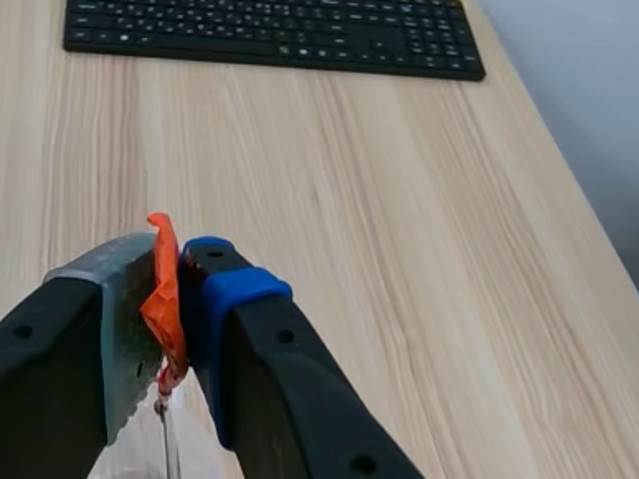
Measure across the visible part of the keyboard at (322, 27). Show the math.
Physical span ≈ 41.1 cm
Edges: (66, 7), (473, 39)
Span in pixels = √((473 − 66)² + (39 − 7)²) = 408 px
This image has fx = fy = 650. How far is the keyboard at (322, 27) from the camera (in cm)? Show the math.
Depth = focal length × physical span / span in pixels = 650 × 41.1 / 408 = 65.5 cm
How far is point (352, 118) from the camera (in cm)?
59.6
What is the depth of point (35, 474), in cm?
8.5
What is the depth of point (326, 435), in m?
0.070
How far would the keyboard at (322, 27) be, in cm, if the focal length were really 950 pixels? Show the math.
Depth = focal length × physical span / span in pixels = 950 × 41.1 / 408 = 95.7 cm
